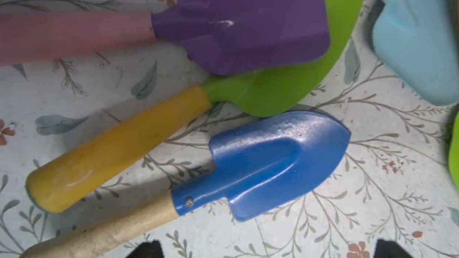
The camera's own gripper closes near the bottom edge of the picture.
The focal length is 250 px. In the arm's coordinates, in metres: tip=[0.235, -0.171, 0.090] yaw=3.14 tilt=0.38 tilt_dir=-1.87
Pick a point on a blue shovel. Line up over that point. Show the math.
Blue shovel: pixel (276, 156)
Spot straight below the gripper: (252, 184)
Gap right in the image ≈ 0.016 m
Gap up in the image ≈ 0.017 m
Image right, in the arm's axes = (cos(yaw), sin(yaw)) = (cos(3.14), sin(3.14)) = (-1.000, 0.002)
Image up, in the arm's axes = (-sin(yaw), cos(yaw)) = (-0.002, -1.000)
Move = gap right × image right + gap up × image up = 0.016 × (-1.000, 0.002) + 0.017 × (-0.002, -1.000) = (-0.016, -0.017) m
Target = tip + move = (0.235, -0.171) + (-0.016, -0.017) = (0.219, -0.188) m
Length of the move = √((-0.016)² + (-0.017)²) = 0.023 m
Lined up before the move (within 0.02 m)? 0.023 ≥ 0.02, so no
